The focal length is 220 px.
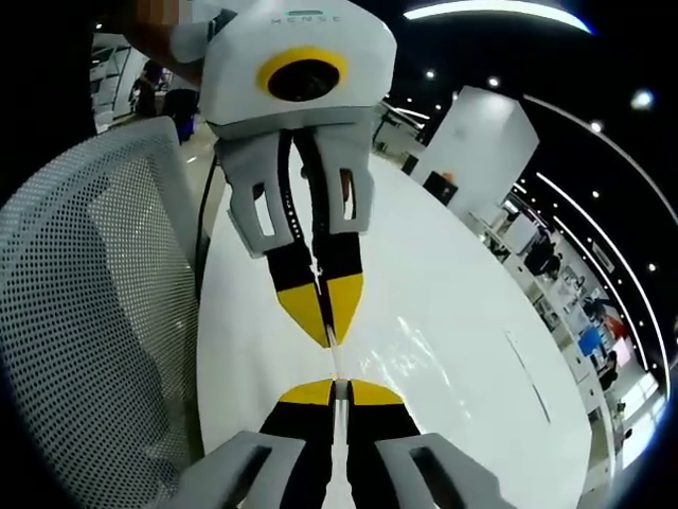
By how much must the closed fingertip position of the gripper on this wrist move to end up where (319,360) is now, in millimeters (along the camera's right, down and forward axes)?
(-31, 29, 71)

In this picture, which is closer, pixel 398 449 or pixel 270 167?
pixel 398 449

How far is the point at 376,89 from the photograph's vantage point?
7.6 cm

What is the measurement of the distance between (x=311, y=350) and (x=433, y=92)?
5.233 meters

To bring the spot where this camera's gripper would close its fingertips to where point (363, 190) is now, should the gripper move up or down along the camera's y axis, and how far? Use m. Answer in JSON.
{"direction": "up", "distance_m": 0.102}

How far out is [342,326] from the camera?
0.505 ft

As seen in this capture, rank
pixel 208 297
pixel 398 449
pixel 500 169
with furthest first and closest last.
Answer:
1. pixel 500 169
2. pixel 208 297
3. pixel 398 449

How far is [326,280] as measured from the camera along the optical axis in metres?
0.142

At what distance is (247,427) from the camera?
0.125m

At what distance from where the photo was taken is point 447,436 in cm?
17.8

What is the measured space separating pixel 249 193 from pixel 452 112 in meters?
3.520

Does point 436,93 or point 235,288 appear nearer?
point 235,288

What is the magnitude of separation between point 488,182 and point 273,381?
3345mm

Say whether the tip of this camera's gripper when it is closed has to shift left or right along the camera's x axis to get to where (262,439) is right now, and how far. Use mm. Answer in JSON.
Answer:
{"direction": "left", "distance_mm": 36}

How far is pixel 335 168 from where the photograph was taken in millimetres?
116

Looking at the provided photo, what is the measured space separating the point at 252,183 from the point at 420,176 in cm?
330.7

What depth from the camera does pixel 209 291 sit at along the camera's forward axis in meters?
0.195

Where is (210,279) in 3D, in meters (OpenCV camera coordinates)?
(-0.135, 0.009, 0.205)

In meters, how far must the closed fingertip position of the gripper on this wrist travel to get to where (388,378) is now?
0.112

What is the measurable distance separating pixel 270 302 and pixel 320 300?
95 millimetres

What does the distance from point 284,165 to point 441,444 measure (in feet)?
0.506

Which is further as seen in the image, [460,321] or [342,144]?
[460,321]

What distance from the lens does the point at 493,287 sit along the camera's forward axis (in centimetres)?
60.8

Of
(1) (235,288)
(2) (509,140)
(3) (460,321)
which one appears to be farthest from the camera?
(2) (509,140)

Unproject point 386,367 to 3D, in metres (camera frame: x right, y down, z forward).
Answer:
(0.050, 0.105, 0.224)

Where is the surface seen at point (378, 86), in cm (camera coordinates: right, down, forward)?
(1.7, -8.3, 7.4)

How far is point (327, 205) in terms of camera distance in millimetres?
127
